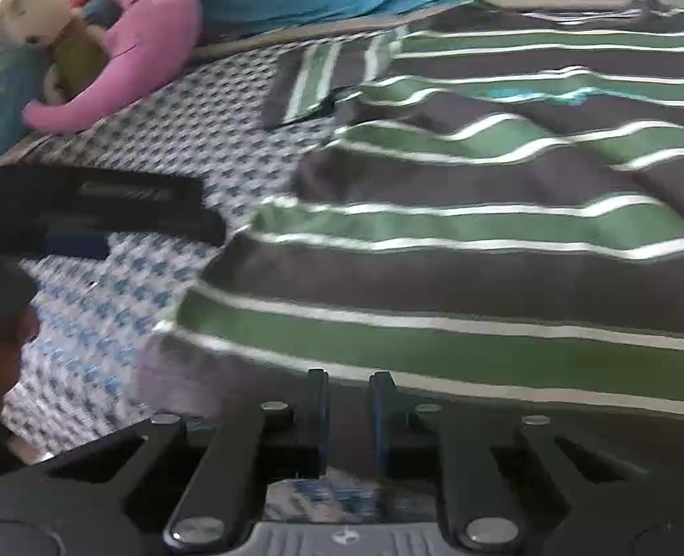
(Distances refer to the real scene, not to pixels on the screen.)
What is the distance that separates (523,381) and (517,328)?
2.6 centimetres

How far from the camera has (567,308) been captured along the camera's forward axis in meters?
0.207

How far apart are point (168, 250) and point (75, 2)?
616 millimetres

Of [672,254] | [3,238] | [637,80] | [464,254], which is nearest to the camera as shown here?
[3,238]

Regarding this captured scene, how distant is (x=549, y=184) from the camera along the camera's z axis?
26.9 centimetres

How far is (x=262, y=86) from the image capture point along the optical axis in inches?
20.84

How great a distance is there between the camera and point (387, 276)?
0.841 feet

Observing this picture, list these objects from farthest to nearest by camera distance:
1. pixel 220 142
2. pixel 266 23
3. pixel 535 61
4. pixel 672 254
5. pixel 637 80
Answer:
pixel 266 23
pixel 220 142
pixel 535 61
pixel 637 80
pixel 672 254

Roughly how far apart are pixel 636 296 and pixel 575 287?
30 mm

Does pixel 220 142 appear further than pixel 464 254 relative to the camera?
Yes

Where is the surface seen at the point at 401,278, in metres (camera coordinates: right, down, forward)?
(0.030, 0.000, 0.253)

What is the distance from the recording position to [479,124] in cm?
32.5

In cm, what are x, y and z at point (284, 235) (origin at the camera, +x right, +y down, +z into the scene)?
(-3.5, -2.6, 30.4)

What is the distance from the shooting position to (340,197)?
321 millimetres

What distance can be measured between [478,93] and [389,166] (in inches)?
4.38

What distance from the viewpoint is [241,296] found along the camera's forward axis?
0.901 ft

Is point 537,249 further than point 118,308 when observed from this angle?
No

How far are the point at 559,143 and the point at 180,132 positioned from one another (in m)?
0.394

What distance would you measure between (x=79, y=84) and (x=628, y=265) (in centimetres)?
74.4

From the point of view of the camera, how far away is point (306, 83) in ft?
1.585

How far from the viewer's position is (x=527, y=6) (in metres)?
0.471

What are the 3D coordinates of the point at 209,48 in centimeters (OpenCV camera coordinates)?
(-19.7, -33.7, 66.6)

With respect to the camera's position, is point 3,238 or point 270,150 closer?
point 3,238
